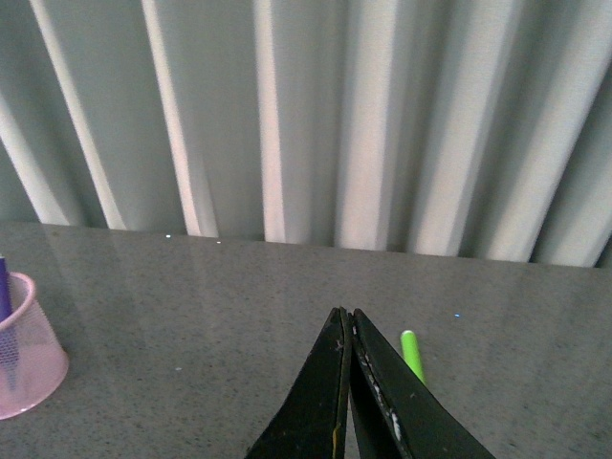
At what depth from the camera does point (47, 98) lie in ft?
1.75

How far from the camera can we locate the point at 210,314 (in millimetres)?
451

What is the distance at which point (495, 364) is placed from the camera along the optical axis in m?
0.39

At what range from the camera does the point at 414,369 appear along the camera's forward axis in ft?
1.21

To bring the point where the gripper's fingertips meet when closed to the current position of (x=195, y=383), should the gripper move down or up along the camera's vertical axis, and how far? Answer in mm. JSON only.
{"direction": "down", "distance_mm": 123}

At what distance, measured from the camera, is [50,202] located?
1.949 feet

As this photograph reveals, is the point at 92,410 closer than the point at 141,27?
Yes

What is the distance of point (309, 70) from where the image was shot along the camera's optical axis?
0.46m

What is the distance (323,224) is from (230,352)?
26.3 cm

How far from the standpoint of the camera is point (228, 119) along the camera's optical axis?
51.3cm

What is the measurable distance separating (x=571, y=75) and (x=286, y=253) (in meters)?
0.40

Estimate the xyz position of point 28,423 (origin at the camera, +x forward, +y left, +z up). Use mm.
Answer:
(331, 244, -166)

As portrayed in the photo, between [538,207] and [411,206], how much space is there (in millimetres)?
160

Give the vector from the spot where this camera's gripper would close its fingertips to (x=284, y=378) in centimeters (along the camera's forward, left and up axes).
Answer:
(27.3, 3.0, -11.9)

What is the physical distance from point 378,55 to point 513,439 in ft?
1.28

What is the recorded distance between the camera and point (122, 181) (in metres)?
0.56

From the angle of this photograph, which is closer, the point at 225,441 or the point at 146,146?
the point at 225,441

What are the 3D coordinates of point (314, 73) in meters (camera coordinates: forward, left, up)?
(0.463, -0.009, 0.197)

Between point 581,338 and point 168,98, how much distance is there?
1.817 feet

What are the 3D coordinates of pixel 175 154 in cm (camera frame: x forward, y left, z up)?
(51.8, 17.9, 10.9)

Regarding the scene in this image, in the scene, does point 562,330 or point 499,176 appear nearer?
point 562,330

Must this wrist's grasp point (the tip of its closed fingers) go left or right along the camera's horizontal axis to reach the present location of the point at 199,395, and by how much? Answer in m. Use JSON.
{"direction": "left", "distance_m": 0.109}

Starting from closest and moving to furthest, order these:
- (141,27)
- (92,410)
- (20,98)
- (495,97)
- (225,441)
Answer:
1. (225,441)
2. (92,410)
3. (495,97)
4. (141,27)
5. (20,98)

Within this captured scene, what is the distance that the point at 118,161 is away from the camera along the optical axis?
0.55m

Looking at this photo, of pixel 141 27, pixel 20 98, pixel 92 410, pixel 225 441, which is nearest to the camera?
pixel 225 441

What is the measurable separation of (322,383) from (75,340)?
43.7cm

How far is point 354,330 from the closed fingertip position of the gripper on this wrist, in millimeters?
14
